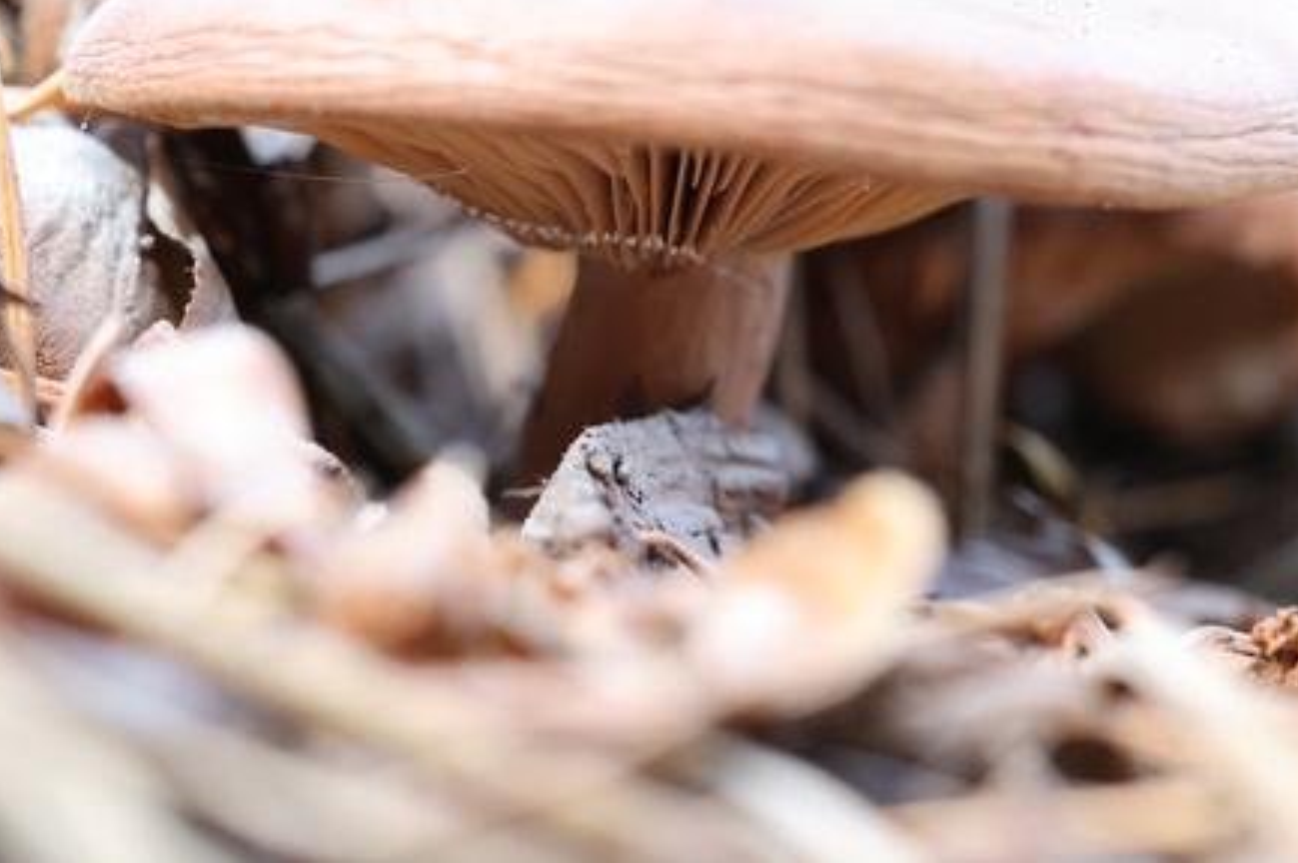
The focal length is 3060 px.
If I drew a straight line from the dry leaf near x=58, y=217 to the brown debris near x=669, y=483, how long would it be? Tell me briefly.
roughly 3.7 centimetres

